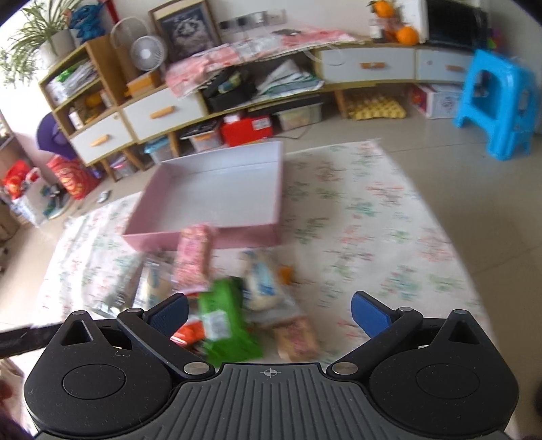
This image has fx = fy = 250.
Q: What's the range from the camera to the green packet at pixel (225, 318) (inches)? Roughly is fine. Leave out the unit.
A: 9
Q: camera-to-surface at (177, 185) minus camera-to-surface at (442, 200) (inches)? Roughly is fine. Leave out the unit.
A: -9
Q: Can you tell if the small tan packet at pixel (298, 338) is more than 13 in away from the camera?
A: No.
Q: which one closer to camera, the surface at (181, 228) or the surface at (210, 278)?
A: surface at (210, 278)
